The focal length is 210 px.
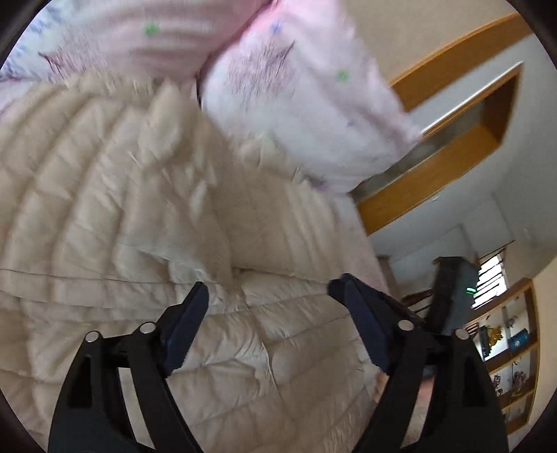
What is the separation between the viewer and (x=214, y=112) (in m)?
0.31

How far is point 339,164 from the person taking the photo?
0.44 meters

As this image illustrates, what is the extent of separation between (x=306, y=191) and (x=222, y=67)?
27.1 centimetres

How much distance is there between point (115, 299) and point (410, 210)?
1823mm

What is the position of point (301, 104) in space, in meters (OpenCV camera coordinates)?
(0.042, -0.210, 0.323)

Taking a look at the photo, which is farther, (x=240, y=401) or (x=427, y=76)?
(x=427, y=76)

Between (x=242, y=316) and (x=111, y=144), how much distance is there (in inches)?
8.60

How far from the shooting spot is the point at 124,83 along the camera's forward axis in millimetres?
161

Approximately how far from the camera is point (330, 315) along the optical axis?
28.1 cm

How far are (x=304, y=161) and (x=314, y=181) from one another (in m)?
0.08

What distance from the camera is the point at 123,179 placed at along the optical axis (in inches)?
6.17

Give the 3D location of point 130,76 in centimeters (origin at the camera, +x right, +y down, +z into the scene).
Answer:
(-18.6, -19.1, 17.1)

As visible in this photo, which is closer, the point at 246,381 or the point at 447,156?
the point at 246,381

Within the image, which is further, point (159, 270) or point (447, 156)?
point (447, 156)

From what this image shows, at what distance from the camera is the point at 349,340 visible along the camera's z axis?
0.935 ft

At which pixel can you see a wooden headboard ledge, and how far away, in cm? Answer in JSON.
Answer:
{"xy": [448, 148], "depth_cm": 122.8}

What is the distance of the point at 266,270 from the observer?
234mm

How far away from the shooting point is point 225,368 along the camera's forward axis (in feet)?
0.47
